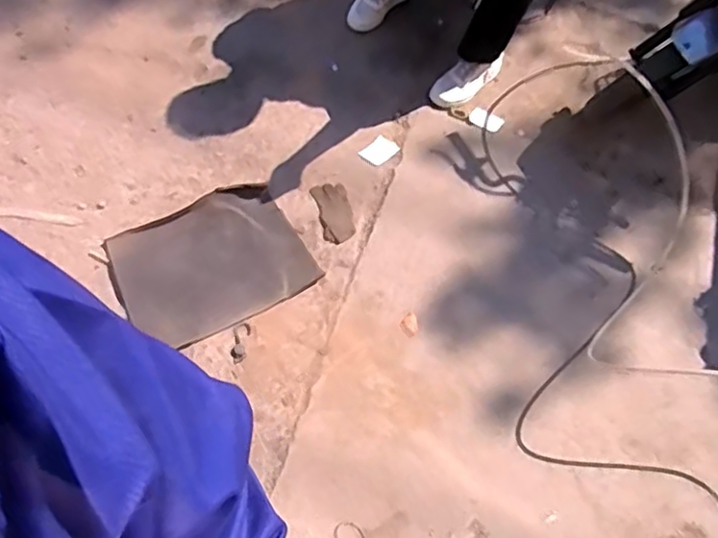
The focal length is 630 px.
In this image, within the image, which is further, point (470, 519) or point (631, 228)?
point (631, 228)

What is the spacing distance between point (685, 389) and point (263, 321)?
1.025 meters

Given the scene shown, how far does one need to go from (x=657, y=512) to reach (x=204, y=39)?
170.8 centimetres

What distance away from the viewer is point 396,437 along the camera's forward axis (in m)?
1.480

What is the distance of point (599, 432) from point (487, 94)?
3.283 ft

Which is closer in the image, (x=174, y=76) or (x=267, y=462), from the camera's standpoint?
(x=267, y=462)

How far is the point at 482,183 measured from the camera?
1822 mm

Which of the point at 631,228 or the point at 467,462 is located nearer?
the point at 467,462

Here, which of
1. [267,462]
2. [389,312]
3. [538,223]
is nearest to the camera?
[267,462]

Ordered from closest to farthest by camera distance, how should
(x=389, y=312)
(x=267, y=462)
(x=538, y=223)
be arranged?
(x=267, y=462) → (x=389, y=312) → (x=538, y=223)

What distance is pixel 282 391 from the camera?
147.6 cm

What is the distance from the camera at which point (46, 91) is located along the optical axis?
1.713m

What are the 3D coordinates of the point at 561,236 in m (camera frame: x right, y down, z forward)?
(0.531, -0.080, 1.754)

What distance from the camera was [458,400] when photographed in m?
1.539

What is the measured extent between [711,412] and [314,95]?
1307 mm

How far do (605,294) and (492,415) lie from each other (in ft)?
1.493

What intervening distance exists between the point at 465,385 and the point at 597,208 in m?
0.640

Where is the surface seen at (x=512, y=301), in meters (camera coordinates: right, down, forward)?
(0.385, 0.086, 1.649)

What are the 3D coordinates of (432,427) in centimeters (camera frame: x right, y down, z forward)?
(17.2, 37.9, 150.5)

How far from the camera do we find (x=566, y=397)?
156.8 cm

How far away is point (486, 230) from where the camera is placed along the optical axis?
5.710ft

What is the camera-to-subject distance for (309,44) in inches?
75.68

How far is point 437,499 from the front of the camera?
1.427 metres
